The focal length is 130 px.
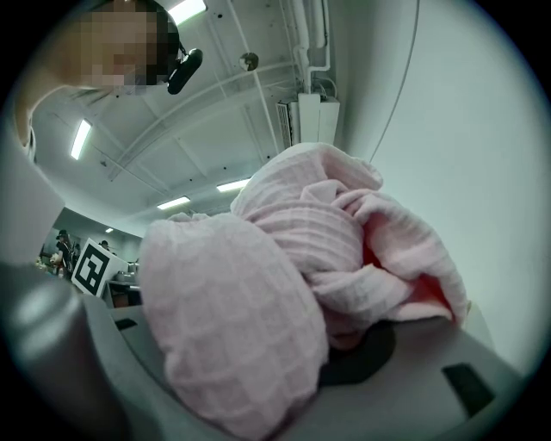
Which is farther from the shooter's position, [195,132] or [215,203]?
[215,203]

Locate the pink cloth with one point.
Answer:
[284, 283]

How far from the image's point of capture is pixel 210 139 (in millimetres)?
2115

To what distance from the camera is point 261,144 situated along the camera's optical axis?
238.6 cm

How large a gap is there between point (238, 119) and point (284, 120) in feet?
3.080

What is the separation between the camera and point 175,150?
7.007 feet

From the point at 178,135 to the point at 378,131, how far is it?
3.137 m

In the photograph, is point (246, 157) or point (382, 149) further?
point (246, 157)

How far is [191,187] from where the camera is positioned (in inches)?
125.63

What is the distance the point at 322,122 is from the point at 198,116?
193.4 centimetres

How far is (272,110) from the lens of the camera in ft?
5.609

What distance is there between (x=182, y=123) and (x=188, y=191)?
2026mm

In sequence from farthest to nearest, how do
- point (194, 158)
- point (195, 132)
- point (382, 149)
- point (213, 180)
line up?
1. point (213, 180)
2. point (194, 158)
3. point (195, 132)
4. point (382, 149)

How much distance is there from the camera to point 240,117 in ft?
6.027

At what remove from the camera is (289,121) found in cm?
151.2

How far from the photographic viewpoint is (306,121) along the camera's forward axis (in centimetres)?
147.0

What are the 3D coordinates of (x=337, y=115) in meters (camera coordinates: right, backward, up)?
(0.791, -1.361, 1.416)

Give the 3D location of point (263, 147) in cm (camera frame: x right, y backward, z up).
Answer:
(-28.5, -246.6, 153.5)
